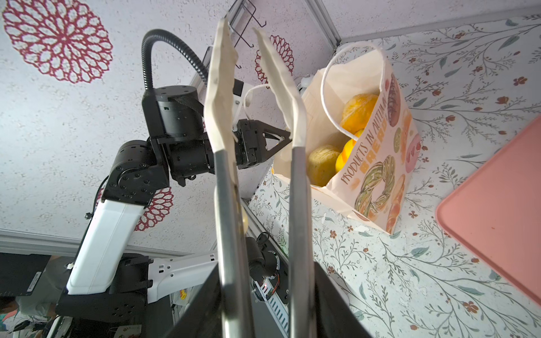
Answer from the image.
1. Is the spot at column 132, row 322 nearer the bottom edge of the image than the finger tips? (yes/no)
Yes
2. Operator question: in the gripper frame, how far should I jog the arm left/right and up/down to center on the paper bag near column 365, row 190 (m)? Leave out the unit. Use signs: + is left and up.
-0.148, -0.074
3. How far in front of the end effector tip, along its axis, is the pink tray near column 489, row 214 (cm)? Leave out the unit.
18.2
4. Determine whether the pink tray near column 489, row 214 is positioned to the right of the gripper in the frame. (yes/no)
Yes
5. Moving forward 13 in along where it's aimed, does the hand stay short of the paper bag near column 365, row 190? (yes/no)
No
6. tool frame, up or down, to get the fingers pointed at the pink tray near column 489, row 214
down
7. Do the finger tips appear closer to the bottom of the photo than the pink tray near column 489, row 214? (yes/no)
Yes
